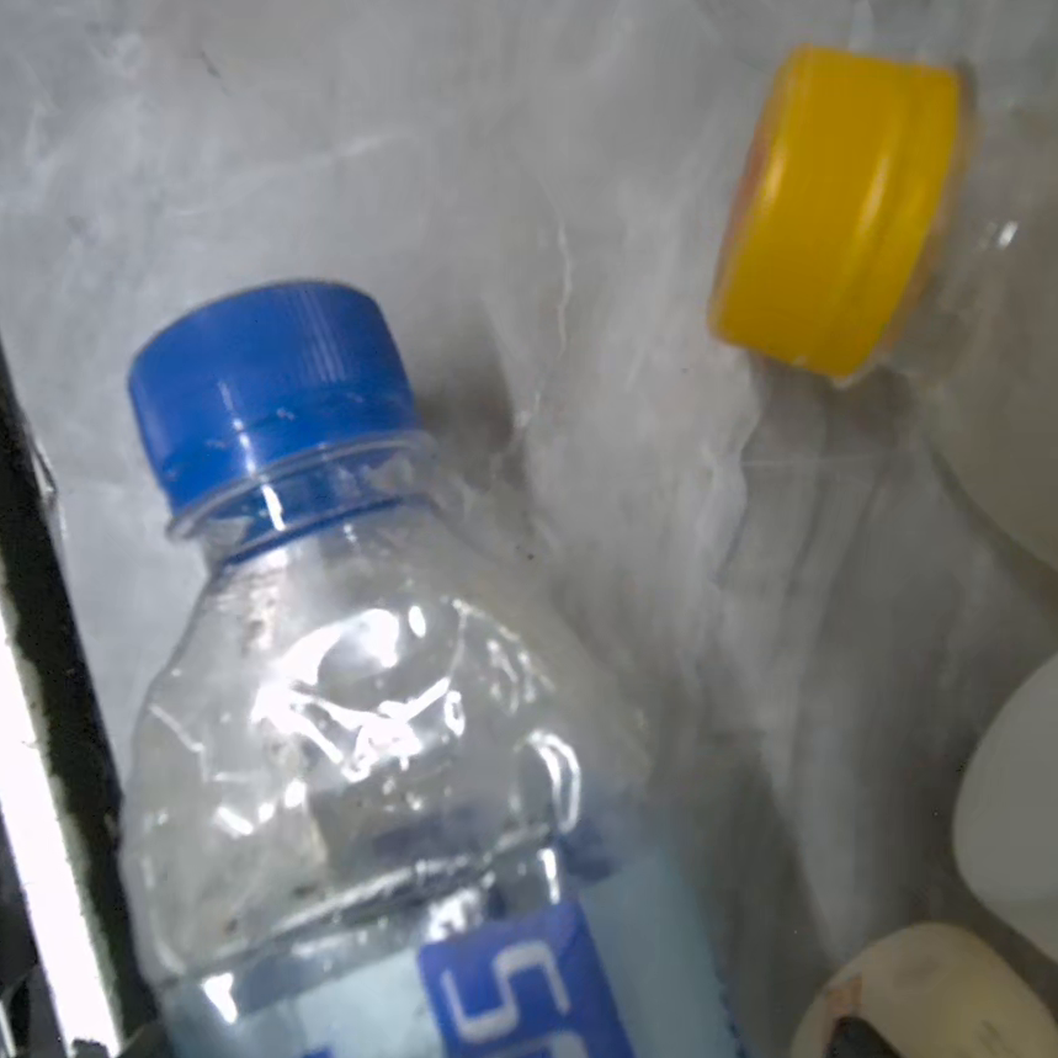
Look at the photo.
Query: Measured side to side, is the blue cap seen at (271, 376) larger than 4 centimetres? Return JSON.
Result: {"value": false}
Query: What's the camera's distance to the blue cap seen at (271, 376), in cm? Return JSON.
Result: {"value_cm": 8.6}
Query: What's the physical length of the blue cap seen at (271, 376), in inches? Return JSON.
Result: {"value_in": 1.1}
